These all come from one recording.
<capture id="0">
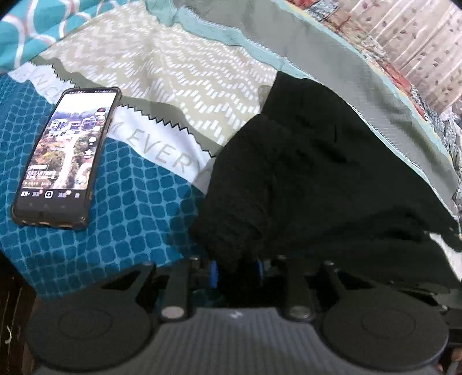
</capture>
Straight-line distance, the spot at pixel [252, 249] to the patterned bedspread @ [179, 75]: 19.6 cm.
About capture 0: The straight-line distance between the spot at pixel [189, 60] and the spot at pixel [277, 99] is 12.8 cm.
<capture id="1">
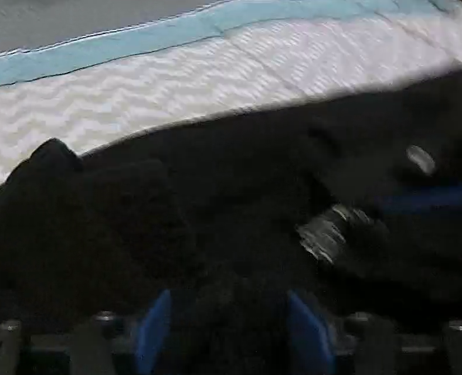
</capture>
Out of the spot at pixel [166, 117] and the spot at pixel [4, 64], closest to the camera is the spot at pixel [166, 117].
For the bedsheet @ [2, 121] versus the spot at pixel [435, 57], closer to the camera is the bedsheet @ [2, 121].
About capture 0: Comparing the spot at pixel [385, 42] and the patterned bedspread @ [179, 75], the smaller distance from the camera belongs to the patterned bedspread @ [179, 75].
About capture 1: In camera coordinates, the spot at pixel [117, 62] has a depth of 39.7 cm.
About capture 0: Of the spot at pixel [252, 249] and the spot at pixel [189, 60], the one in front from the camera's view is the spot at pixel [252, 249].
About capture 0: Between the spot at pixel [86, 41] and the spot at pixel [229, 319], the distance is 37.0 cm.
